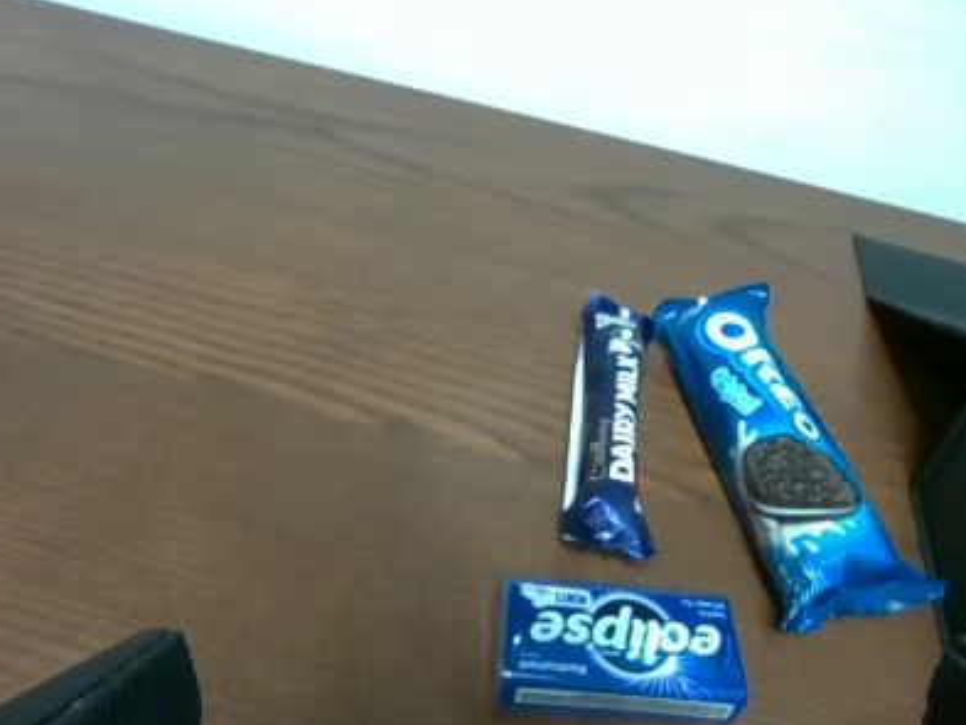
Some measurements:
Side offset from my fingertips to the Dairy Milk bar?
2.1 centimetres right

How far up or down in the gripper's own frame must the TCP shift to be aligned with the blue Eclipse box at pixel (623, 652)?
10.7 centimetres down

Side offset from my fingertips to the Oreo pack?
8.4 centimetres right

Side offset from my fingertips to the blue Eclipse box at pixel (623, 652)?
2.1 centimetres right

